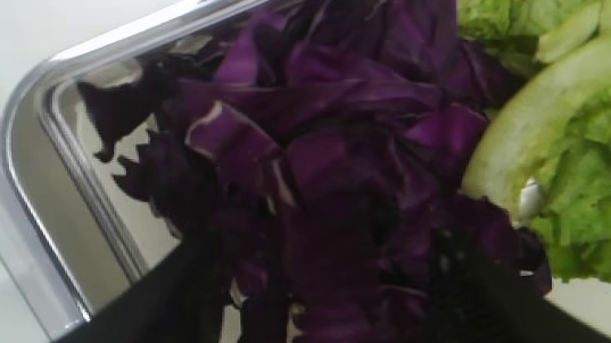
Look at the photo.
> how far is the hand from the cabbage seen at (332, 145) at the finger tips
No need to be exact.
3 cm.
